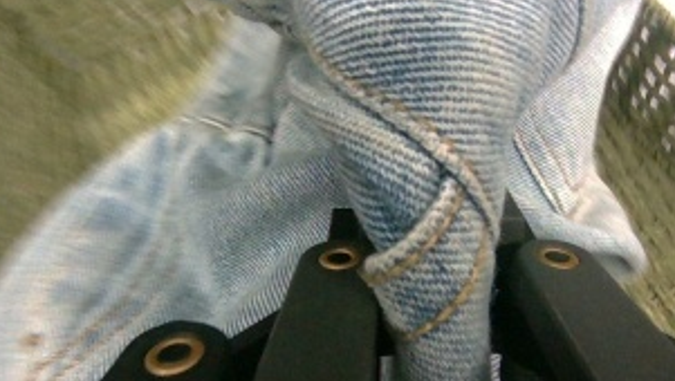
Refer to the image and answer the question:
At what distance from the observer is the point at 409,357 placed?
0.237 ft

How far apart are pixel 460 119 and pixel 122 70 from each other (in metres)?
0.263

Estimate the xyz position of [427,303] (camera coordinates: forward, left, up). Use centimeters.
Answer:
(7.0, -1.3, -1.6)

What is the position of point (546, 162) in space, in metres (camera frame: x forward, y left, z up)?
(0.100, -0.044, 0.006)

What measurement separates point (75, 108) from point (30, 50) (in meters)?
0.035

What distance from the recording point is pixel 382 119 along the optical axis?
0.068 m

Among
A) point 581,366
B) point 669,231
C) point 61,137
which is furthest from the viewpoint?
point 61,137

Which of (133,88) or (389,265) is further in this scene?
(133,88)

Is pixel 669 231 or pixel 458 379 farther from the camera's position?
pixel 669 231

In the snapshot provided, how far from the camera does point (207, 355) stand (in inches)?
2.40

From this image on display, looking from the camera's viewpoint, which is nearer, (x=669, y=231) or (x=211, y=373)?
(x=211, y=373)

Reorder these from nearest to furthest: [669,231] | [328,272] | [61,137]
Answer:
[328,272]
[669,231]
[61,137]

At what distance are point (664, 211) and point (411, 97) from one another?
19.8 cm

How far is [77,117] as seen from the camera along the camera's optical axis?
270 mm

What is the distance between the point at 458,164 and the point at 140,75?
256 mm

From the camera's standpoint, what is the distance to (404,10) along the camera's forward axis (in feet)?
0.210

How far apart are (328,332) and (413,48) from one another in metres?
0.039

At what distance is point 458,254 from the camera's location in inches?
2.72

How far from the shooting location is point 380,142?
0.224ft

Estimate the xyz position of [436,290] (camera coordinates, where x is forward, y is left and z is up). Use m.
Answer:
(0.070, -0.014, -0.014)

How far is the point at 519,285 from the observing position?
7.2 cm

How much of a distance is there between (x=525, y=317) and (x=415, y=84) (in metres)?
0.037

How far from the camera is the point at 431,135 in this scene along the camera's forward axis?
0.067 m
